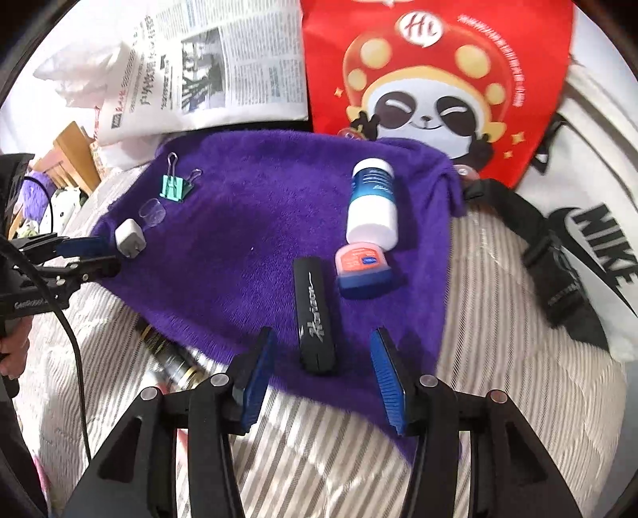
- camera depth of pixel 227,125: 23.4 centimetres.
- camera distance difference pixel 332,72 vs pixel 383,469: 5.6 centimetres.
- pixel 140,207 distance from lens: 22.3 centimetres.
- pixel 136,212 z-depth: 21.9 centimetres.
- pixel 274,135 distance from pixel 332,72: 9.0 centimetres.
- pixel 274,135 depth value: 22.5 centimetres.
- point-to-point distance pixel 140,207–pixel 416,137: 30.7 centimetres.
- depth to pixel 416,137: 19.1 centimetres.
